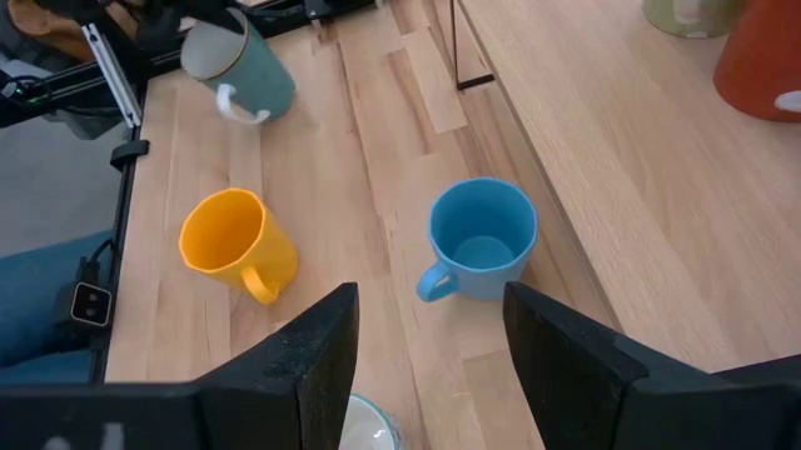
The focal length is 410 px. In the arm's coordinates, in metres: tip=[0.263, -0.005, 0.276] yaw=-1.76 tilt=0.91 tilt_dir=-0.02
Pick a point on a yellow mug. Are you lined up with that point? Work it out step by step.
Yellow mug: at (220, 235)
Where the gripper would land if lowered straight down: (478, 417)
Gap right in the image ~ -0.245 m
Gap up in the image ~ 0.171 m
Image right, in the arm's axes = (cos(yaw), sin(yaw)) = (cos(-1.76), sin(-1.76)) = (-0.188, -0.982)
Image up, in the arm's axes = (-sin(yaw), cos(yaw)) = (0.982, -0.188)
Move = gap right * image right + gap up * image up = -0.245 * (-0.188, -0.982) + 0.171 * (0.982, -0.188) = (0.214, 0.208) m
Target = tip + move = (0.263, -0.005) + (0.214, 0.208) = (0.477, 0.203) m
Distance to move = sqrt(0.214**2 + 0.208**2) = 0.298 m
Lined up (within 0.02 m)? 0.298 >= 0.02, so no
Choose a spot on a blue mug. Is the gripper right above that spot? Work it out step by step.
Blue mug: at (482, 223)
Where the gripper would land if lowered straight down: (478, 417)
Gap right in the image ~ 0.022 m
Gap up in the image ~ 0.169 m
Image right, in the arm's axes = (cos(yaw), sin(yaw)) = (cos(-1.76), sin(-1.76)) = (-0.188, -0.982)
Image up, in the arm's axes = (-sin(yaw), cos(yaw)) = (0.982, -0.188)
Move = gap right * image right + gap up * image up = 0.022 * (-0.188, -0.982) + 0.169 * (0.982, -0.188) = (0.162, -0.053) m
Target = tip + move = (0.263, -0.005) + (0.162, -0.053) = (0.425, -0.058) m
Distance to move = sqrt(0.162**2 + (-0.053)**2) = 0.170 m
Lined up (within 0.02 m)? 0.170 >= 0.02, so no
